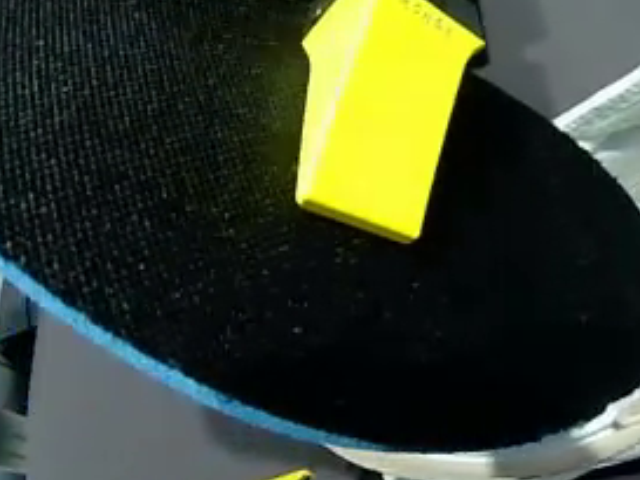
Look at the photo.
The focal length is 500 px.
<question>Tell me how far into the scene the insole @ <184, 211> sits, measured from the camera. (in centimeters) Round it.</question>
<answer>6</answer>
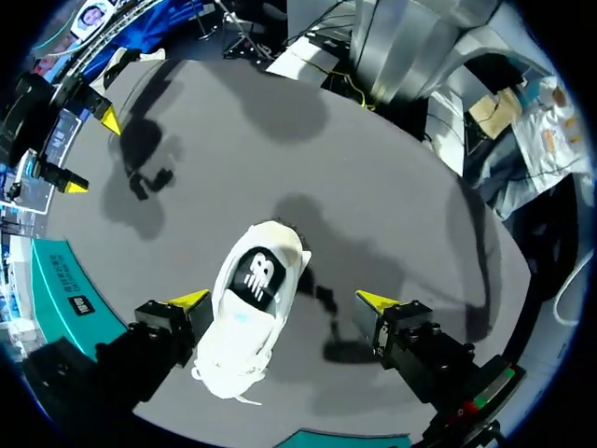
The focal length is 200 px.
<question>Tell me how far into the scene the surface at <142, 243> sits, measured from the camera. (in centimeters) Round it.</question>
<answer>28</answer>
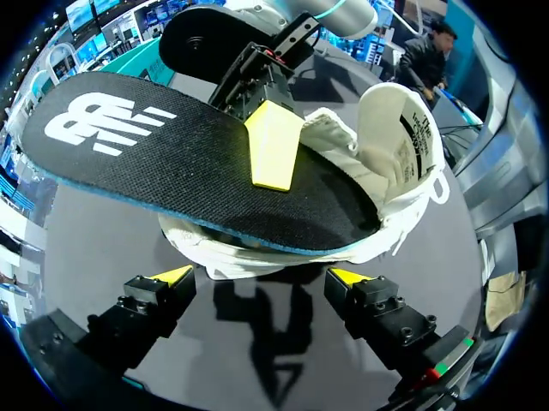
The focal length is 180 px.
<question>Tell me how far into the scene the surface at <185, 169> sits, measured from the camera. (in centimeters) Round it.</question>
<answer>6</answer>
